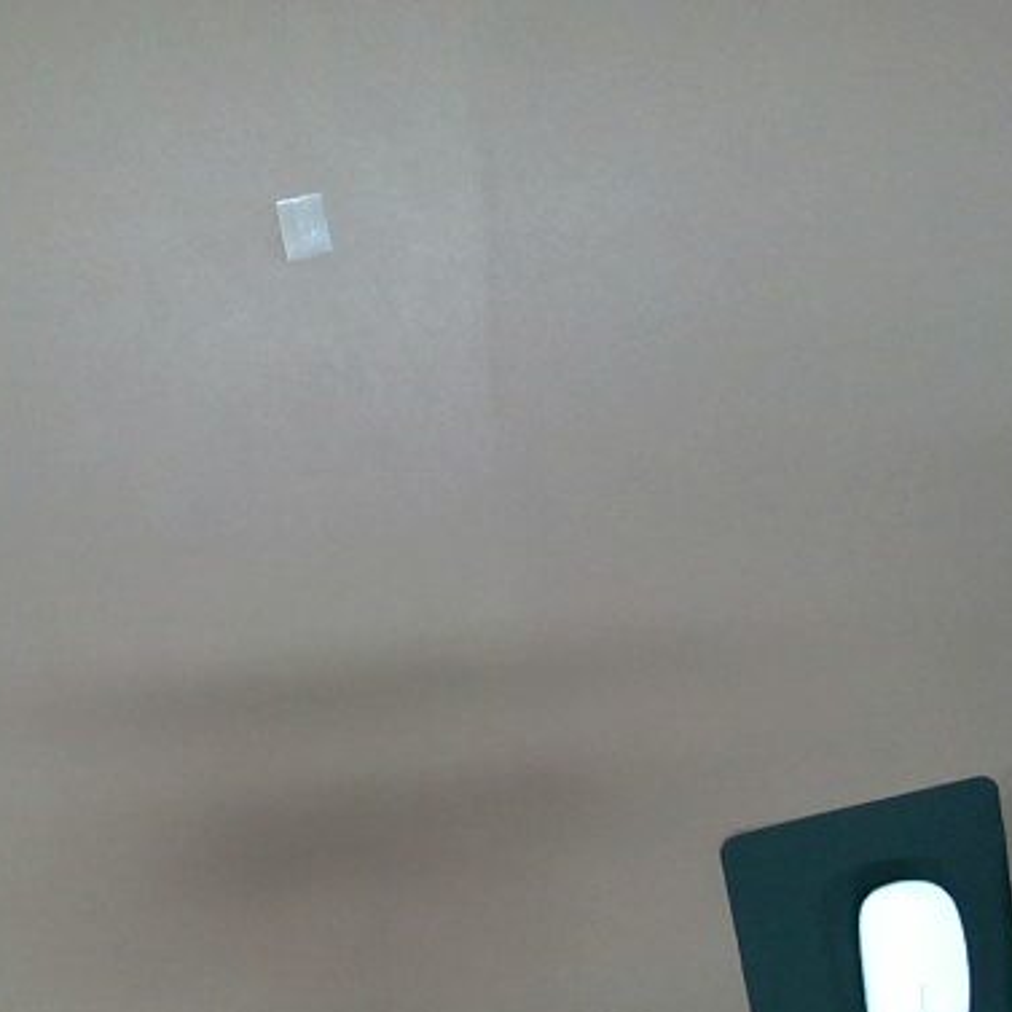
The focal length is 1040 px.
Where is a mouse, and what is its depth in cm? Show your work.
Position in the image: (919, 970)
Endpoints: (864, 973), (968, 962)
Size in pixels = sqrt((968 - 864)**2 + (973 - 962)**2) = 105 px
Actual size ~ 6.0 cm
Depth = focal length * actual size / size in pixels = 1040 * 6.0 / 105 = 59.4 cm
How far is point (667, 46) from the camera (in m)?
0.513
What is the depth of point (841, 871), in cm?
60.4
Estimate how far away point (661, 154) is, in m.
0.524
